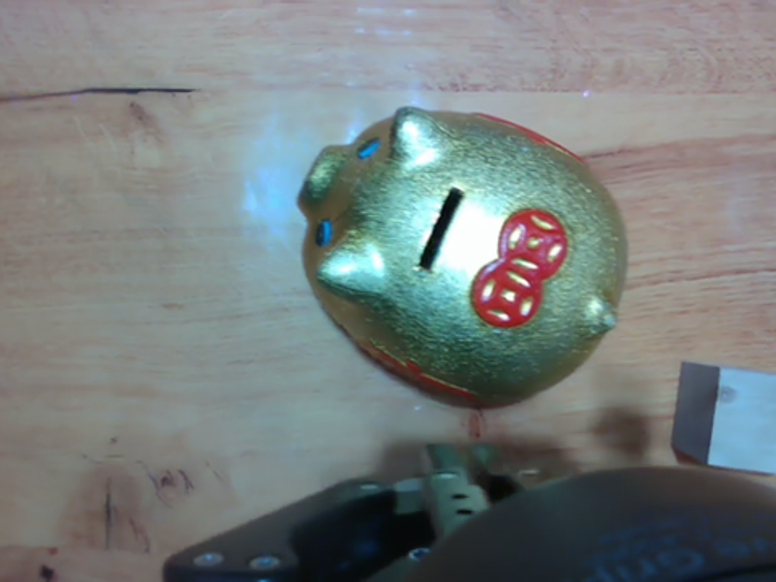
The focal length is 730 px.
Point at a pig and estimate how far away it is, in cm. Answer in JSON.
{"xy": [469, 256], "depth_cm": 30.0}
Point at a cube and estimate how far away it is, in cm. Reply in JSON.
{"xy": [749, 419], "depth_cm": 36.5}
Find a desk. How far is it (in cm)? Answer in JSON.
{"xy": [50, 324], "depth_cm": 43.6}
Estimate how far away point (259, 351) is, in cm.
42.9
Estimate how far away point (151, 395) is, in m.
0.43
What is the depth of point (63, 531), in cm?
43.5
